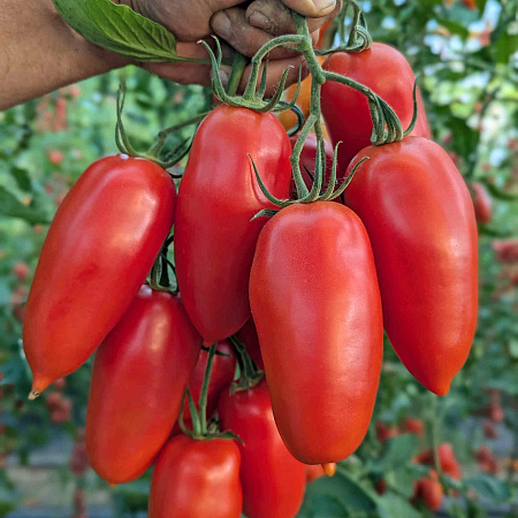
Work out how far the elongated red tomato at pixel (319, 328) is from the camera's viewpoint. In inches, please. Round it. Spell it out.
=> fourteen inches
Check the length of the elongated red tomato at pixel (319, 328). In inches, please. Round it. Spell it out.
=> four inches
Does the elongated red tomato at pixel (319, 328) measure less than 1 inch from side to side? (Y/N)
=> N
